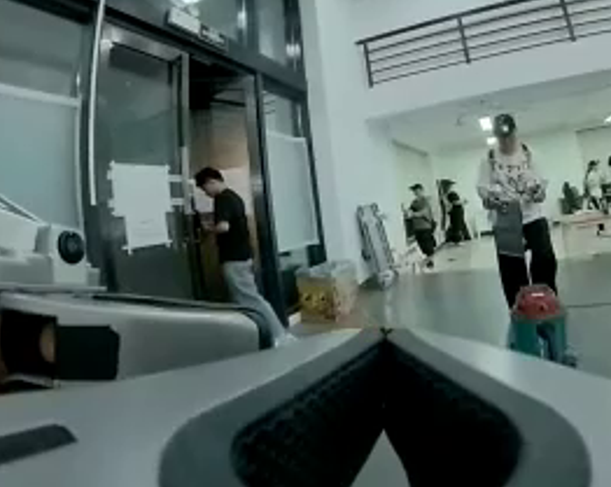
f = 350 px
With the point at (460, 334) set to zero depth, the point at (364, 276) sits at 6.6 feet.
The camera is separated from the point at (129, 85) by 7.5 feet.
Of the point at (462, 5) and the point at (360, 50), the one in front from the camera's view is the point at (462, 5).
The estimated distance from the point at (460, 334) to the point at (462, 5) is 14.8 feet.
Between the point at (488, 187) and the point at (360, 50), the distance is 12.6 feet.
The point at (488, 187) appears at a camera distance of 7.3 feet.
The depth at the point at (318, 45) is 13.0 feet.
